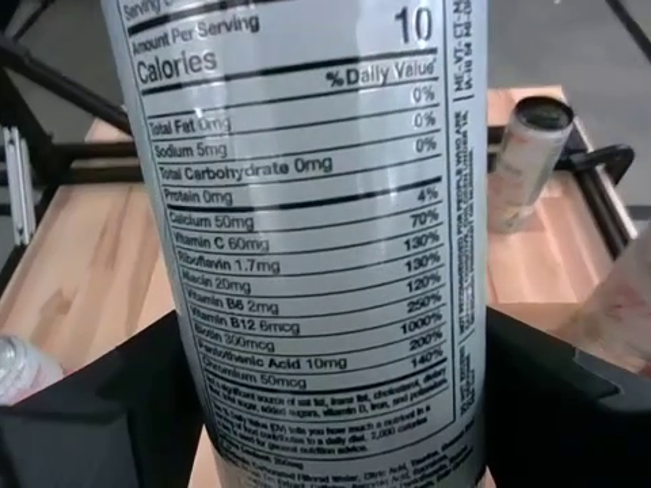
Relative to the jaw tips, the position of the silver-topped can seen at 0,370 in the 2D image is lower.
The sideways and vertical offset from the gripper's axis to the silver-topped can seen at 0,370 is 24.7 cm left and 16.4 cm down.
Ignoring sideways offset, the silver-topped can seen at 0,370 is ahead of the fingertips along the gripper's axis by 19.2 cm.
